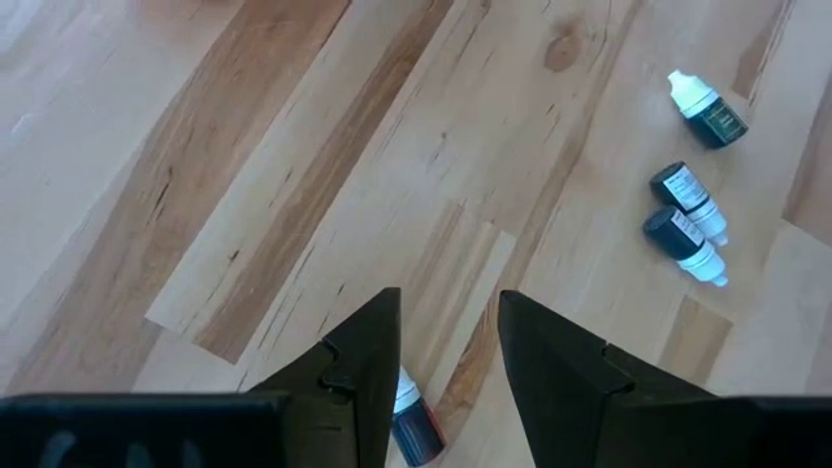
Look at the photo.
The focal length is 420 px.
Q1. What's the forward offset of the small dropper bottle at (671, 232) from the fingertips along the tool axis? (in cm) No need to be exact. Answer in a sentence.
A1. In the pointing direction, the distance still to close between the jaws and the small dropper bottle at (671, 232) is 10 centimeters.

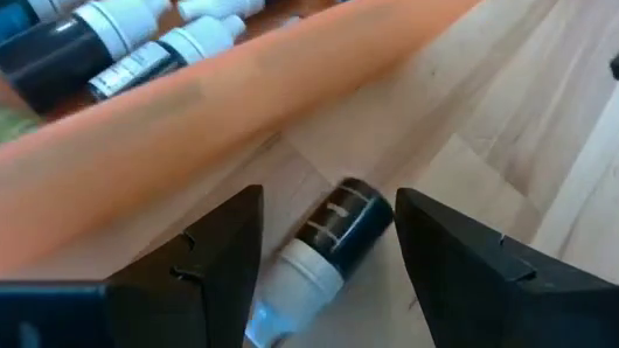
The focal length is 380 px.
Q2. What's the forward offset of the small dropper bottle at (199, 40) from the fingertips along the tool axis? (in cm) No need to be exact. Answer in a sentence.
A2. In the pointing direction, the distance still to close between the jaws and the small dropper bottle at (199, 40) is 1 centimeter.

